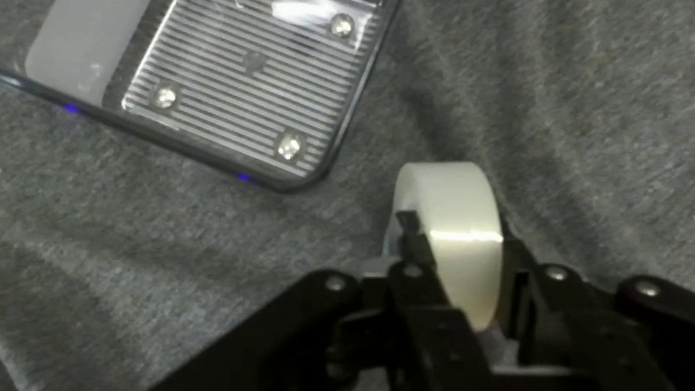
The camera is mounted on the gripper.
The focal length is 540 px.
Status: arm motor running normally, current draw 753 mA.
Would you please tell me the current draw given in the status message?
The current draw is 753 mA.
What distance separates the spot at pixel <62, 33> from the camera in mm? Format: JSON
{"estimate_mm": 198}
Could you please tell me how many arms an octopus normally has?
An octopus normally has eight arms.
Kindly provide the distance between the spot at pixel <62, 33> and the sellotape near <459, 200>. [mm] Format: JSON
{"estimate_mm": 154}
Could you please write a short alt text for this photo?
A black gripper is around a whitish roll of tape on grey fabric, near a clear ridged plastic object.
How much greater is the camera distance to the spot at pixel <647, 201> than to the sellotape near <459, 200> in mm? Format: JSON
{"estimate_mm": 28}
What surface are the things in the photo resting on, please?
Wrinkled grey fabric
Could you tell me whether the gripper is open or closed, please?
Partly open, around a whitish roll
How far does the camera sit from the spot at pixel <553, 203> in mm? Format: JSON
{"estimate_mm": 194}
